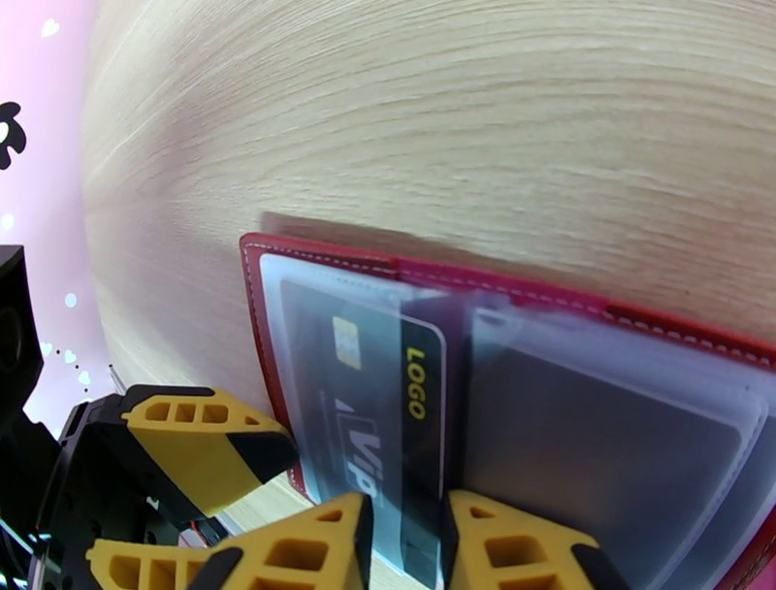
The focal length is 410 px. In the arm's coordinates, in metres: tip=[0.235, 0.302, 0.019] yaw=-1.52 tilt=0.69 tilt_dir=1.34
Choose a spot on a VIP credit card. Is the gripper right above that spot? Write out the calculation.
VIP credit card: pixel (368, 363)
Spot straight below the gripper: (423, 498)
Gap right in the image ≈ -0.016 m
Gap up in the image ≈ 0.033 m
Image right, in the arm's axes = (cos(yaw), sin(yaw)) = (cos(-1.52), sin(-1.52)) = (0.051, -0.999)
Image up, in the arm's axes = (-sin(yaw), cos(yaw)) = (0.999, 0.051)
Move = gap right · image right + gap up · image up = -0.016 · (0.051, -0.999) + 0.033 · (0.999, 0.051) = (0.032, 0.018) m
Target = tip + move = (0.235, 0.302) + (0.032, 0.018) = (0.267, 0.320) m
Distance to move = √(0.032² + 0.018²) = 0.037 m
Lined up (within 0.02 m)? 0.037 ≥ 0.02, so no
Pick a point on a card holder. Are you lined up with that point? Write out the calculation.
Card holder: pixel (701, 379)
Spot straight below the gripper: (423, 498)
Gap right in the image ≈ 0.052 m
Gap up in the image ≈ 0.045 m
Image right, in the arm's axes = (cos(yaw), sin(yaw)) = (cos(-1.52), sin(-1.52)) = (0.051, -0.999)
Image up, in the arm's axes = (-sin(yaw), cos(yaw)) = (0.999, 0.051)
Move = gap right · image right + gap up · image up = 0.052 · (0.051, -0.999) + 0.045 · (0.999, 0.051) = (0.048, -0.050) m
Target = tip + move = (0.235, 0.302) + (0.048, -0.050) = (0.283, 0.252) m
Distance to move = √(0.048² + (-0.050)²) = 0.069 m
Lined up (within 0.02 m)? 0.069 ≥ 0.02, so no
